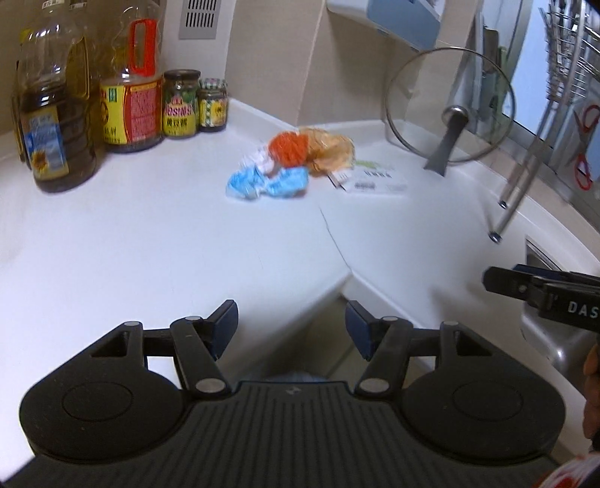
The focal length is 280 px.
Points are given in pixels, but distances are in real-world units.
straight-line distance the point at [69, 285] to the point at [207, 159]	11.3 in.
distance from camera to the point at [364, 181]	16.5 in.
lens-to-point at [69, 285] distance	8.0 in.
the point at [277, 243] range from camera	12.0 in.
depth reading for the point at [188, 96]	16.2 in.
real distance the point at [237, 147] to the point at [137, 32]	10.7 in.
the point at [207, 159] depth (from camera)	16.5 in.
